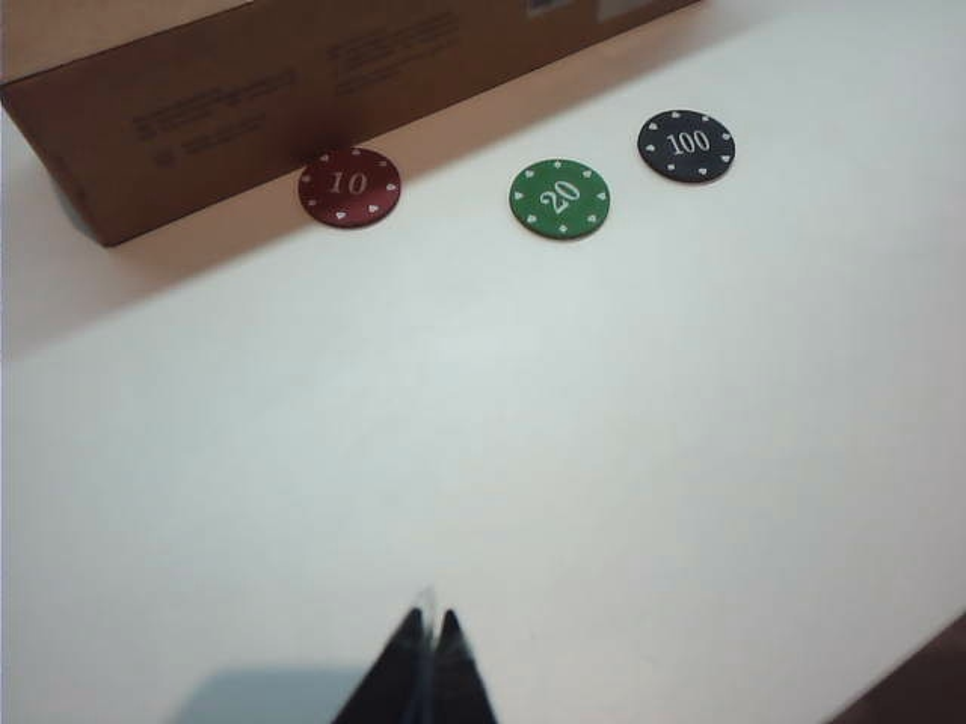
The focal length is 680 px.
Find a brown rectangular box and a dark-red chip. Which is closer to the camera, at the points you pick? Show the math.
Brown rectangular box: at (228, 91), depth ≈ 22.6 cm
Dark-red chip: at (349, 187), depth ≈ 25.9 cm
Comparison: 22.6 < 25.9
Answer: brown rectangular box
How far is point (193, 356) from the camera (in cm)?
22.4
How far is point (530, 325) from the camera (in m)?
0.234
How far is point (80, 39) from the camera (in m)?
0.198
